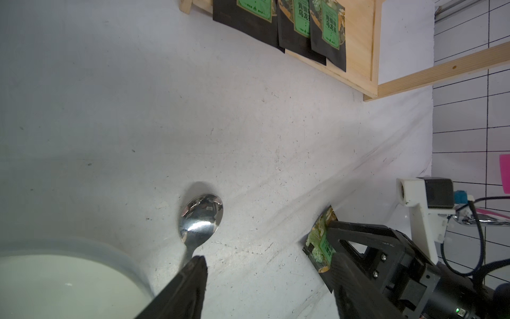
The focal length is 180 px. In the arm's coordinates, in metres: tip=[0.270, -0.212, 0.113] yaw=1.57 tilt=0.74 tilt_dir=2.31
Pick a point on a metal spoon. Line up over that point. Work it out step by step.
Metal spoon: pixel (202, 213)
Spot straight below the gripper: (215, 221)
Offset right in the image ≈ -0.011 m
Offset up in the image ≈ 0.009 m
Image right, in the arm's axes = (cos(yaw), sin(yaw)) = (cos(1.57), sin(1.57)) = (0.001, 1.000)
Image up, in the arm's axes = (-sin(yaw), cos(yaw)) = (-1.000, 0.001)
Move = offset right · image right + offset up · image up = -0.011 · (0.001, 1.000) + 0.009 · (-1.000, 0.001) = (-0.009, -0.011) m
Target = tip + move = (0.270, -0.212) + (-0.009, -0.011) = (0.261, -0.223) m
Length of the move = √((-0.009)² + (-0.011)²) = 0.014 m
Already lined up (within 0.02 m)? 0.014 < 0.02, so yes
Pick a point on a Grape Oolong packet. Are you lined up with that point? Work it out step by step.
Grape Oolong packet: pixel (250, 16)
Spot straight below the gripper: (215, 221)
Offset right in the image ≈ 0.030 m
Offset up in the image ≈ 0.177 m
Image right, in the arm's axes = (cos(yaw), sin(yaw)) = (cos(1.57), sin(1.57)) = (0.001, 1.000)
Image up, in the arm's axes = (-sin(yaw), cos(yaw)) = (-1.000, 0.001)
Move = offset right · image right + offset up · image up = 0.030 · (0.001, 1.000) + 0.177 · (-1.000, 0.001) = (-0.177, 0.030) m
Target = tip + move = (0.270, -0.212) + (-0.177, 0.030) = (0.093, -0.182) m
Length of the move = √((-0.177)² + 0.030²) = 0.180 m
Lined up (within 0.02 m)? 0.180 ≥ 0.02, so no
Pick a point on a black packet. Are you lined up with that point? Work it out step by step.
Black packet: pixel (326, 10)
Spot straight below the gripper: (215, 221)
Offset right in the image ≈ 0.140 m
Offset up in the image ≈ 0.229 m
Image right, in the arm's axes = (cos(yaw), sin(yaw)) = (cos(1.57), sin(1.57)) = (0.001, 1.000)
Image up, in the arm's axes = (-sin(yaw), cos(yaw)) = (-1.000, 0.001)
Move = offset right · image right + offset up · image up = 0.140 · (0.001, 1.000) + 0.229 · (-1.000, 0.001) = (-0.229, 0.140) m
Target = tip + move = (0.270, -0.212) + (-0.229, 0.140) = (0.041, -0.072) m
Length of the move = √((-0.229)² + 0.140²) = 0.268 m
Lined up (within 0.02 m)? 0.268 ≥ 0.02, so no
